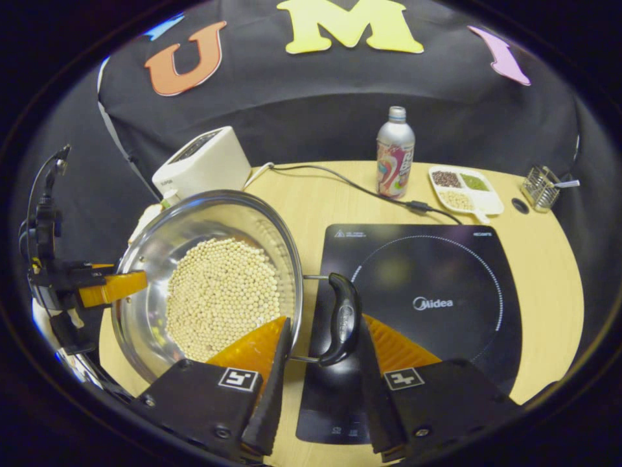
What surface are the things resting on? A light wood-coloured table
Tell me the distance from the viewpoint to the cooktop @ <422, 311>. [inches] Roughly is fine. 8 inches from the camera.
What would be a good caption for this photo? A robot gripper reaches for the black handle of a metal pan holding small pale round pieces, next to a Midea cooktop.
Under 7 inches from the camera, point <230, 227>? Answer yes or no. no
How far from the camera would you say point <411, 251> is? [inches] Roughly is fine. Depth: 10 inches.
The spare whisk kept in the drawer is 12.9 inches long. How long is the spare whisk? The spare whisk is 12.9 inches long.
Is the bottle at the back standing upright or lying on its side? The bottle is standing upright.
